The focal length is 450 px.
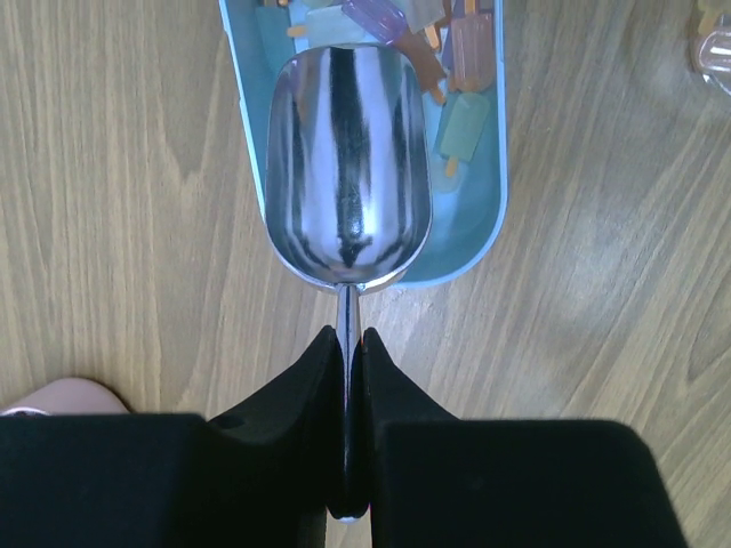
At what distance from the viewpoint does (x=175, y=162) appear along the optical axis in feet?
0.793

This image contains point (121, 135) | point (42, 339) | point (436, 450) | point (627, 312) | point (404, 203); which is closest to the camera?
point (436, 450)

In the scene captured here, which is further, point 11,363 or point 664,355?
point 11,363

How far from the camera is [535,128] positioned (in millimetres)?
197

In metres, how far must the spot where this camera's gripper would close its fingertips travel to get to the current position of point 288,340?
0.126

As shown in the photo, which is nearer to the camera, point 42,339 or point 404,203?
point 404,203

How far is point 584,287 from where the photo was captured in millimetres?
217

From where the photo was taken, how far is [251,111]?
7.17 inches

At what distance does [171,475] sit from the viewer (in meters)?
0.032

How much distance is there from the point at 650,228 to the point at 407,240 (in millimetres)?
140

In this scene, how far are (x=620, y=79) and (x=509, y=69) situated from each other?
45 millimetres

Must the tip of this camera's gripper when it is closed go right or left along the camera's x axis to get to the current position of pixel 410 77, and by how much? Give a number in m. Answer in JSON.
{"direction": "right", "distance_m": 0.018}

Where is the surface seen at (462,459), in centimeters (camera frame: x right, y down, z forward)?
(0.7, 1.3, 3.2)

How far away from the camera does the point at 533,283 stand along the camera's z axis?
8.74 inches

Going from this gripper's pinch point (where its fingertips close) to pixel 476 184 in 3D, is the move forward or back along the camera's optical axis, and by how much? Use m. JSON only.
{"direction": "forward", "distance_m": 0.053}

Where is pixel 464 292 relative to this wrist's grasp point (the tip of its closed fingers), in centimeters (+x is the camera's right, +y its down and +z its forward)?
(5.6, -1.2, 8.3)

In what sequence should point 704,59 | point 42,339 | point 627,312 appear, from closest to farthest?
1. point 704,59
2. point 627,312
3. point 42,339

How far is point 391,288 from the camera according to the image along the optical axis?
240mm

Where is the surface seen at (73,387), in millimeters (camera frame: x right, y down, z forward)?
(-199, 73, 298)

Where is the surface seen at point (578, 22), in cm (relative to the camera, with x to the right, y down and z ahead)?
(8.5, -10.5, 18.0)

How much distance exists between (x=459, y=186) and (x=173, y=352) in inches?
8.24

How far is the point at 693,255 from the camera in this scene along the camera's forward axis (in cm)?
20.1

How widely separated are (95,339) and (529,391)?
0.921 feet

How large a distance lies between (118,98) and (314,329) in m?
0.163

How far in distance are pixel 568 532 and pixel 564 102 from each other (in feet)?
0.655

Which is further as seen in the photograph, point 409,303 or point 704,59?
point 409,303

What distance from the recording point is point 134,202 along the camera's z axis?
0.257 metres
